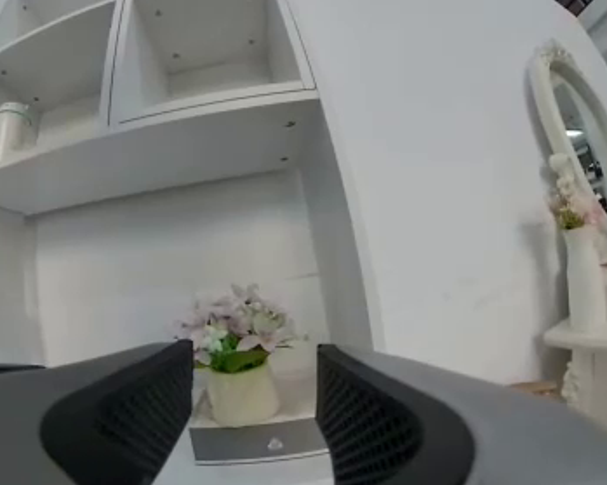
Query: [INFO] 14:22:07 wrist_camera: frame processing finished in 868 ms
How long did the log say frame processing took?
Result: The log says frame processing took 868 ms.
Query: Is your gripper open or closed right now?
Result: My gripper is open, with a gap between its two fingers.
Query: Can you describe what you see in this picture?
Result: Between my two dark gripper fingers is a pale pot of pink and white flowers in a white shelving unit, with another vase of flowers and an ornate mirror off to the right.
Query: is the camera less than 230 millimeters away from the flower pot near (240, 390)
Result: no
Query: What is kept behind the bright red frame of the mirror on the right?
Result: The mirror's frame is white, not red, and I can't see what is behind it.
